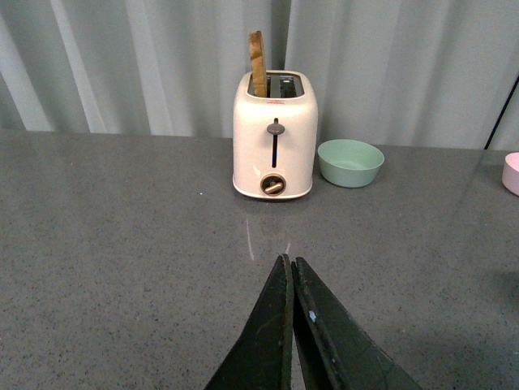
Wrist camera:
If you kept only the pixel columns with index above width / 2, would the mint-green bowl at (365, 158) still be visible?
yes
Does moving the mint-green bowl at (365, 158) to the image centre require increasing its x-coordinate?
no
